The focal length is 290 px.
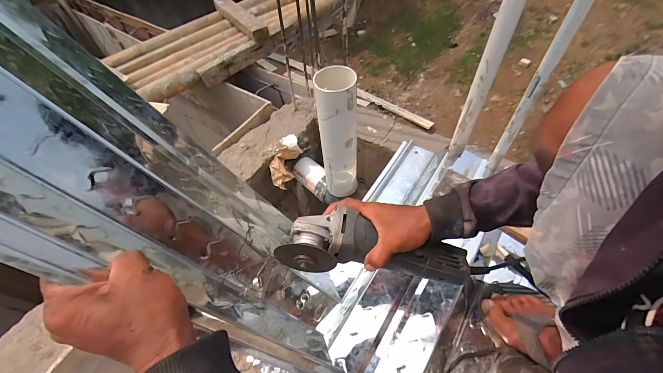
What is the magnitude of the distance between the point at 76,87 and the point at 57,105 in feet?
0.191

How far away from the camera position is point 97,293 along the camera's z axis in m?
0.216

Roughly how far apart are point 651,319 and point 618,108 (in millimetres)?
132

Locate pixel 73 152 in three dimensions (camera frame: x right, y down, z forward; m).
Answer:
(-0.228, -0.030, 0.261)

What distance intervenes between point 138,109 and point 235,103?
0.724m

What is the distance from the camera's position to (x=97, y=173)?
0.273 meters

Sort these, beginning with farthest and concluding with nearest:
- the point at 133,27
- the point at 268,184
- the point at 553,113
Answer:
1. the point at 133,27
2. the point at 268,184
3. the point at 553,113

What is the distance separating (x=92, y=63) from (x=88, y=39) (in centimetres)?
164.6

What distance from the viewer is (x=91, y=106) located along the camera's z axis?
11.52 inches

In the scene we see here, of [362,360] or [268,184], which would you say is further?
[268,184]

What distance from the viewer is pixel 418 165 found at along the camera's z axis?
0.727 m

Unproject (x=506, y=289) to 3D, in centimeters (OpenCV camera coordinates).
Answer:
(31.5, 18.5, 53.1)

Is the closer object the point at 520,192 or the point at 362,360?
the point at 520,192

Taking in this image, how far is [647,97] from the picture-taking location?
0.595ft

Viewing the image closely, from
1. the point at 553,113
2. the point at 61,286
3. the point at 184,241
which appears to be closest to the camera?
the point at 61,286

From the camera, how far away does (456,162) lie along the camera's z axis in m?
0.688

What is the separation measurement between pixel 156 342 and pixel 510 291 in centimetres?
54.7

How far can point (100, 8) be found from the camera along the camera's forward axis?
1392 mm

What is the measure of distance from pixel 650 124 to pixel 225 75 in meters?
0.993

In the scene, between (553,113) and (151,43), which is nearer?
(553,113)

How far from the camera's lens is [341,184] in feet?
2.284

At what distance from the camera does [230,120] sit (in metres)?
1.206

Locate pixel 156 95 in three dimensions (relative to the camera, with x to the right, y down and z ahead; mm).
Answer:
(-533, -277, 900)
